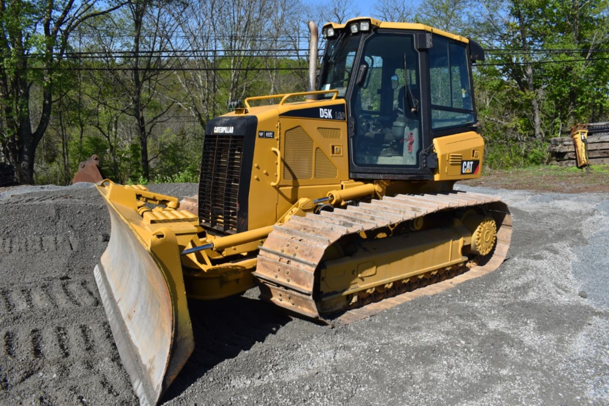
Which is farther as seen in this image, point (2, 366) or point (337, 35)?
point (337, 35)

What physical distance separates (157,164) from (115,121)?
322 centimetres

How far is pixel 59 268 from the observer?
6.22 metres

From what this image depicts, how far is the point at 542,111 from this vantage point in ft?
73.9

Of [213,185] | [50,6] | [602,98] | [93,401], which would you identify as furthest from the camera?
[602,98]

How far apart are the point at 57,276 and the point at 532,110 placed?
22.0m

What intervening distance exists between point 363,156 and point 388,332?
1.91 m

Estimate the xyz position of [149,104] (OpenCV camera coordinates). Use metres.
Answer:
(-6.75, -4.32, 21.62)

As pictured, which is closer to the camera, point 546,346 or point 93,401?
point 93,401

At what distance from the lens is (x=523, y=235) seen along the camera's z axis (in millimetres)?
8211

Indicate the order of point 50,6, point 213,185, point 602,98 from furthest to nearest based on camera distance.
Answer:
point 602,98, point 50,6, point 213,185

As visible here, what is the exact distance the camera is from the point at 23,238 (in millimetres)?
7305

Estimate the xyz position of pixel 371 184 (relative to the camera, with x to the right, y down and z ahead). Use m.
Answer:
(0.73, -0.20, 5.41)

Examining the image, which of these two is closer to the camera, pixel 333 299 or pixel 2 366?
pixel 2 366

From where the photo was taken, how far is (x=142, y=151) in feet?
65.5

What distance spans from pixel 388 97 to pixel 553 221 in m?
5.55

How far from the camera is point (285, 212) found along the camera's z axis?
16.2 ft

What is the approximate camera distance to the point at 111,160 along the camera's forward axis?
2048 centimetres

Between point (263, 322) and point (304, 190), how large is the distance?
53.5 inches

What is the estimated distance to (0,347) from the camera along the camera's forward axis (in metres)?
3.96

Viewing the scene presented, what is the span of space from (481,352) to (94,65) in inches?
752

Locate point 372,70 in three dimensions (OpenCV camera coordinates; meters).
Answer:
(0.71, -1.40, 5.23)

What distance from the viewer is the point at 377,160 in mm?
5352
